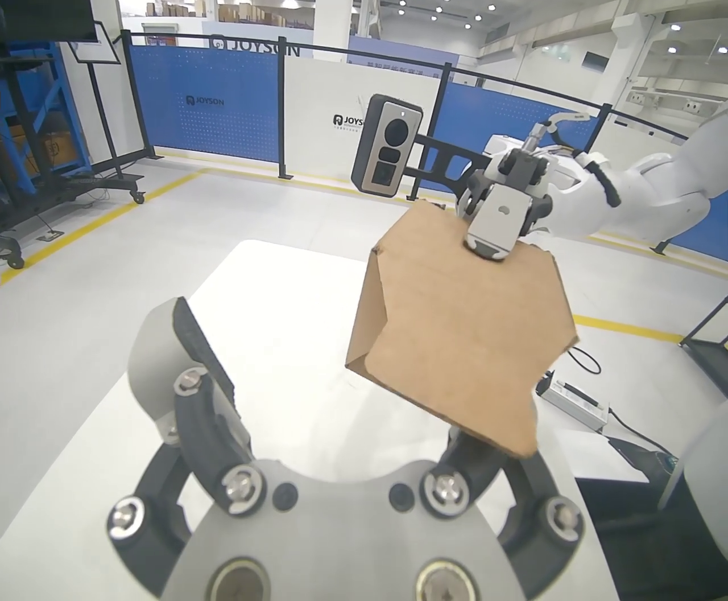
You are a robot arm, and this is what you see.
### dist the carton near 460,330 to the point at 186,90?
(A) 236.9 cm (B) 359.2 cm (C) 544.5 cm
B

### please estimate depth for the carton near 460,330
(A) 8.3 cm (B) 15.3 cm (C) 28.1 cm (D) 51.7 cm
A

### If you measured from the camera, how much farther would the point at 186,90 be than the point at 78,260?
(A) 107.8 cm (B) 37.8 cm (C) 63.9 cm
A

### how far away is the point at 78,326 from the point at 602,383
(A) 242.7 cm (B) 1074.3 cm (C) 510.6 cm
A

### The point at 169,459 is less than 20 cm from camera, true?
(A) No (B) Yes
B

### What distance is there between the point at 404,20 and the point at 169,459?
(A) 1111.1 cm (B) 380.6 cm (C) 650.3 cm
C

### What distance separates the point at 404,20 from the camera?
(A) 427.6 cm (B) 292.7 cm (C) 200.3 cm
A

